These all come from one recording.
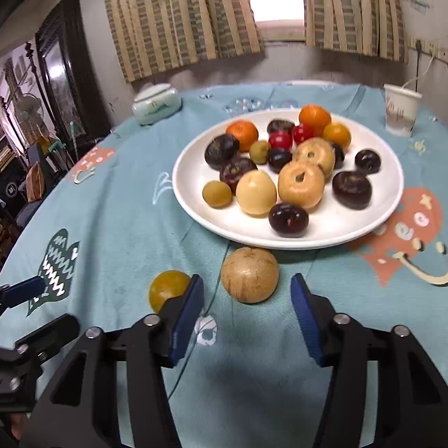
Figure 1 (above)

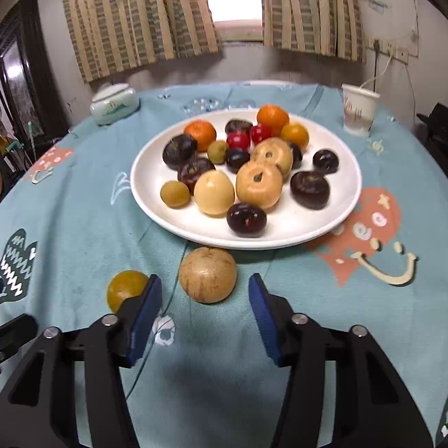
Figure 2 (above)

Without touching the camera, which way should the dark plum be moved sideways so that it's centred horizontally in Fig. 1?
left
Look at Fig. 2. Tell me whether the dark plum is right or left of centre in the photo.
right
